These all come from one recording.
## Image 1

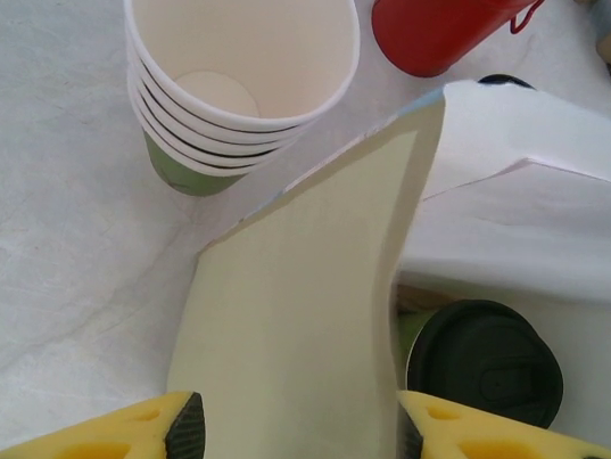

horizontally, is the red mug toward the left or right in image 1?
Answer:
right
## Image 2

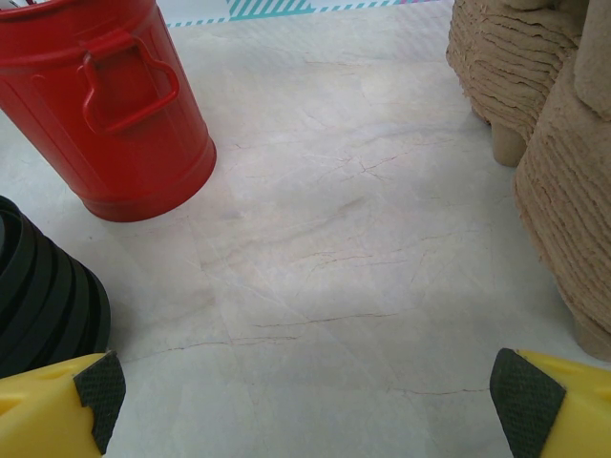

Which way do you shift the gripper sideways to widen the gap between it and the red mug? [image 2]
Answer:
right
